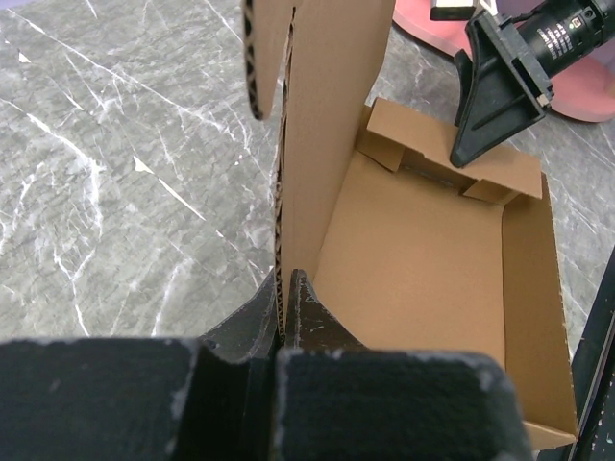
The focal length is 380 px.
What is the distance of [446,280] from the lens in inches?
13.76

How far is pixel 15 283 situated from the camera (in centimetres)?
28.0

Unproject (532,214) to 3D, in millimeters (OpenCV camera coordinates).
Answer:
(218, -18, 359)

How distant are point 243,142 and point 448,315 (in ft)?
0.87

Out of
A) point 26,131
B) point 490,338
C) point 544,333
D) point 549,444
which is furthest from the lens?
point 26,131

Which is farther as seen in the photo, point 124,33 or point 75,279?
point 124,33

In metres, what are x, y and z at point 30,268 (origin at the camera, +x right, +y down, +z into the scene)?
(-0.213, 0.027, 0.287)

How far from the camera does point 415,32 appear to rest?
55.5 cm

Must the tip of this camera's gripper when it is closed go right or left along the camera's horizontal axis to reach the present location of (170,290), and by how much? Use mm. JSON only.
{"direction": "left", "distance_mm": 103}

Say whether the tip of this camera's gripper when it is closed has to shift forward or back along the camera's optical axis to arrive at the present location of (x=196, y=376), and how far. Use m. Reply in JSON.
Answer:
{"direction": "back", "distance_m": 0.112}

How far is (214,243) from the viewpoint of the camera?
0.33 m

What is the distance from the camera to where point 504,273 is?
1.195 ft

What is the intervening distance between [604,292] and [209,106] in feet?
1.53

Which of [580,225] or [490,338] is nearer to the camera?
[490,338]

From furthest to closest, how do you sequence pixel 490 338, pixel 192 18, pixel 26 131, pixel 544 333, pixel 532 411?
pixel 192 18 > pixel 26 131 > pixel 490 338 > pixel 544 333 > pixel 532 411

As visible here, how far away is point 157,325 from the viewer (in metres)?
0.28

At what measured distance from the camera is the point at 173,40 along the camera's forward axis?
1.523 feet

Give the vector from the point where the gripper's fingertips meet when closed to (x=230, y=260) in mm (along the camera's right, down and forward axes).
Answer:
(-60, 6, 175)

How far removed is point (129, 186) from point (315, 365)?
35.4 centimetres

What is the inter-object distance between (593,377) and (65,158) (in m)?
0.52

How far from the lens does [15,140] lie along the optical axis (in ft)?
1.13

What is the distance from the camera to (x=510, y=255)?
0.37 meters

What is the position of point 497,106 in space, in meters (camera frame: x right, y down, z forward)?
(0.165, -0.109, 0.321)

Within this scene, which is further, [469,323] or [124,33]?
[124,33]

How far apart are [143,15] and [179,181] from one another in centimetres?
27.7

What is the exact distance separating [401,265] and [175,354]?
0.33 meters

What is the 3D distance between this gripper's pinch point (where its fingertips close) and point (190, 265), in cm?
18.9
